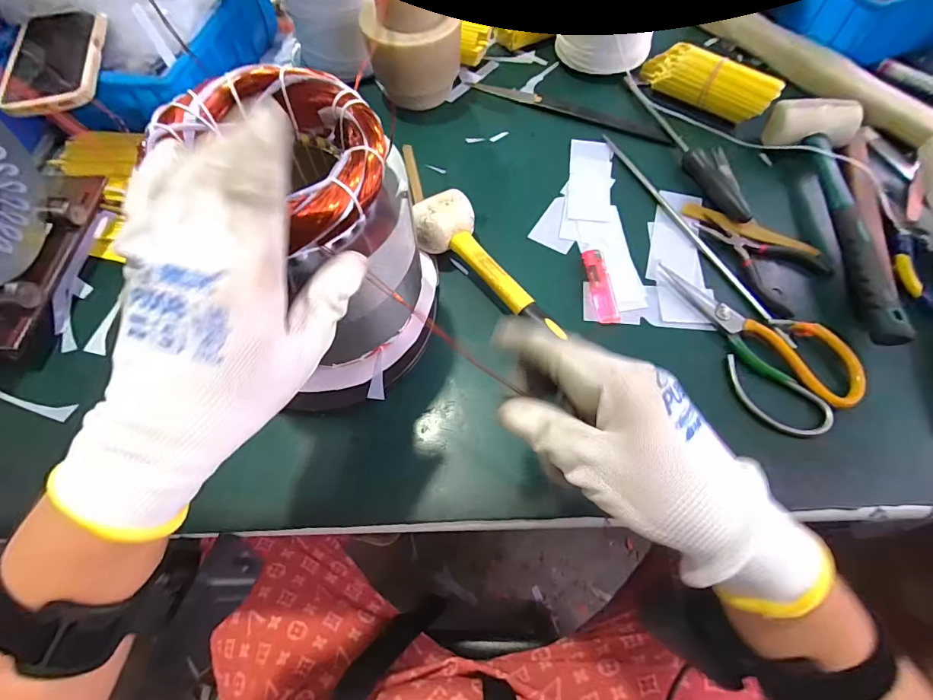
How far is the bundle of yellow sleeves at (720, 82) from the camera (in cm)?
49.9
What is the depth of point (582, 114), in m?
0.516
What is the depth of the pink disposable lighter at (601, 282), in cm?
40.7
